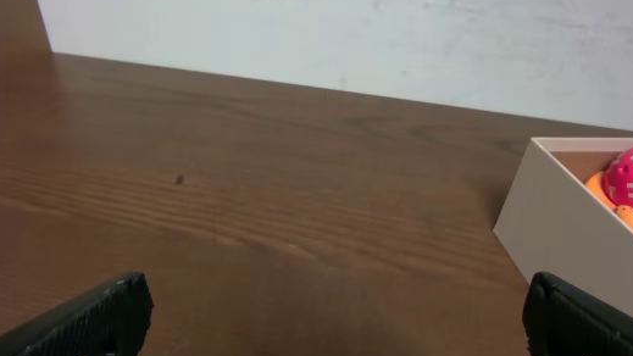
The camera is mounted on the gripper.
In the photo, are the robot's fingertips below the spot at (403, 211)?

Yes

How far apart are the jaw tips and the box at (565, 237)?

Approximately 9.8 in

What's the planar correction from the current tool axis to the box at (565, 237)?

Right by 6.6 in, down by 4.1 in

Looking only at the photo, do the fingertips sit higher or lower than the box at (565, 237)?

Lower

